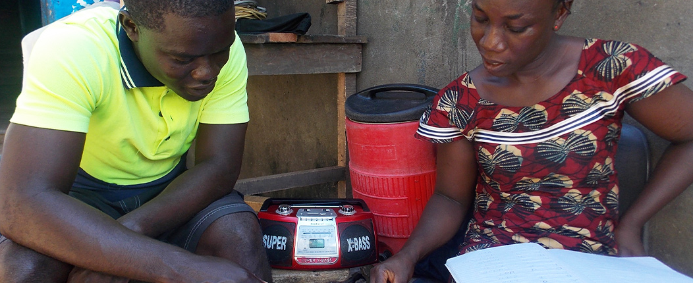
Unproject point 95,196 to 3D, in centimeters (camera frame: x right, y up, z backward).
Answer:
(-78, -17, -155)

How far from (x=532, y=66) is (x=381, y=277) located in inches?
28.8

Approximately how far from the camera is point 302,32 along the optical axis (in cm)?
270

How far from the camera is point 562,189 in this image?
4.55 ft

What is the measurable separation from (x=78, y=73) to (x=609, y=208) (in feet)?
4.87

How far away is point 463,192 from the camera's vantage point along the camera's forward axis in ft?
5.20

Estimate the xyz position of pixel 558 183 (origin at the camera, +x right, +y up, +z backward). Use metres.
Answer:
(0.59, -0.12, -1.38)

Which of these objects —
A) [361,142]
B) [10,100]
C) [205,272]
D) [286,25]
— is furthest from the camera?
[10,100]

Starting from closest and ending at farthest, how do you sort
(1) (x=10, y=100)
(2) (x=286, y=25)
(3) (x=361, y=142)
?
(3) (x=361, y=142) < (2) (x=286, y=25) < (1) (x=10, y=100)

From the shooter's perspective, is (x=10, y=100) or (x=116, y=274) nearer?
(x=116, y=274)

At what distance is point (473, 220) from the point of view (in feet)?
5.19

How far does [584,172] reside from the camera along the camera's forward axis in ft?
4.47

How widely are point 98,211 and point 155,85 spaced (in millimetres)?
408

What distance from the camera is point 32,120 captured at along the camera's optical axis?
3.94 ft

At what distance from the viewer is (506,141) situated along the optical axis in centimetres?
143

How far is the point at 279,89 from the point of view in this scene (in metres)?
4.09

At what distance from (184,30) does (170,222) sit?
1.88ft

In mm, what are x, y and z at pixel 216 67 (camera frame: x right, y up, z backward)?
(-359, 205, -1368)

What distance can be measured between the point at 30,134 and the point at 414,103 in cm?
136

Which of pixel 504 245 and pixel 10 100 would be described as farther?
pixel 10 100

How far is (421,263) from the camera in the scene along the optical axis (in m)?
1.58

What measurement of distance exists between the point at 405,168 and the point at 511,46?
31.1 inches

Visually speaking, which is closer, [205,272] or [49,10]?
[205,272]
